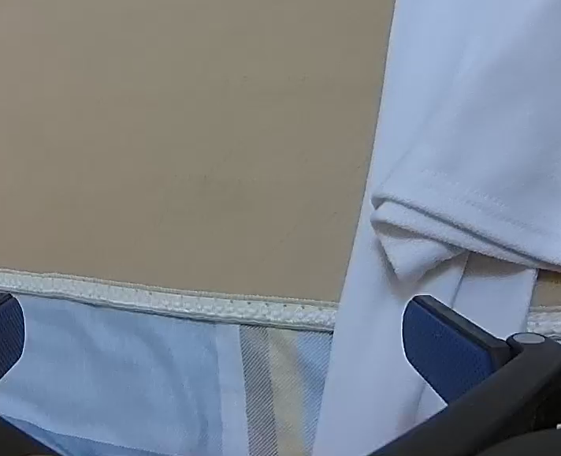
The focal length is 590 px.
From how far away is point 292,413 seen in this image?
0.259 meters

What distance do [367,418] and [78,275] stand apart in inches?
6.77

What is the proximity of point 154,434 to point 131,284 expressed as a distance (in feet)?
0.256

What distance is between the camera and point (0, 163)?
0.358m

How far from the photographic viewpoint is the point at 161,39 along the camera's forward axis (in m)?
0.337

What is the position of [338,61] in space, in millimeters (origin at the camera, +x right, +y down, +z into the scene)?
(30, -83, 290)

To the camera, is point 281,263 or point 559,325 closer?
point 559,325

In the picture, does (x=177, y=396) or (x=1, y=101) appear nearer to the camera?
(x=177, y=396)

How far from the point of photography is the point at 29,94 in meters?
0.367

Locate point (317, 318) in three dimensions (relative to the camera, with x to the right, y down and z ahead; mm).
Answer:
(17, 40, 258)

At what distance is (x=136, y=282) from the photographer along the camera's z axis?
0.295 metres

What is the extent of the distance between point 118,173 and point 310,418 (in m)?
0.167

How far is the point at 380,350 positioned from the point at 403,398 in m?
0.022

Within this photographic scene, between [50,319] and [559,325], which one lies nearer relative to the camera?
[559,325]

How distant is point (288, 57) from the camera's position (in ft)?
0.990

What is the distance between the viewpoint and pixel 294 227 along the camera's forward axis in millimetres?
276

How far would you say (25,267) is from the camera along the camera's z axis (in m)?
0.324
